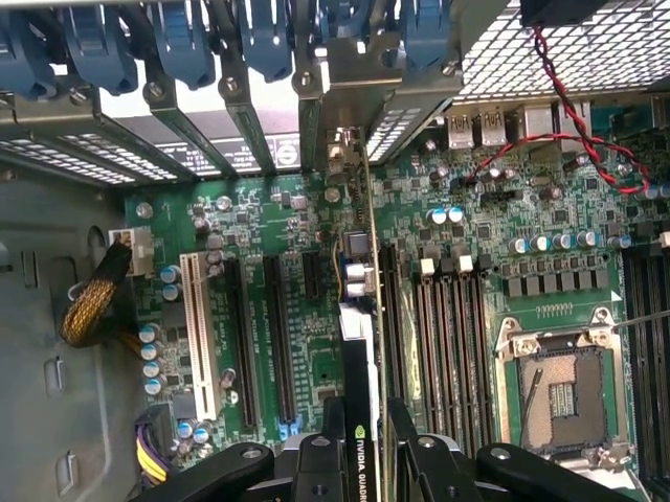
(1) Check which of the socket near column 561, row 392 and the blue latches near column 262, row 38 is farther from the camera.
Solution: the socket
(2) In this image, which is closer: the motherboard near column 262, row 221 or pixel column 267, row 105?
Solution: pixel column 267, row 105
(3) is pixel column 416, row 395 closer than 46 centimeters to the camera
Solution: yes
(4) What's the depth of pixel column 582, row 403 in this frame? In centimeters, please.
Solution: 23.6 centimeters
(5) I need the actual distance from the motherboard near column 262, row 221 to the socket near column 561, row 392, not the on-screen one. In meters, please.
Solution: 0.196 meters
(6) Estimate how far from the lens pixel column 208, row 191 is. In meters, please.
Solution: 0.220 meters
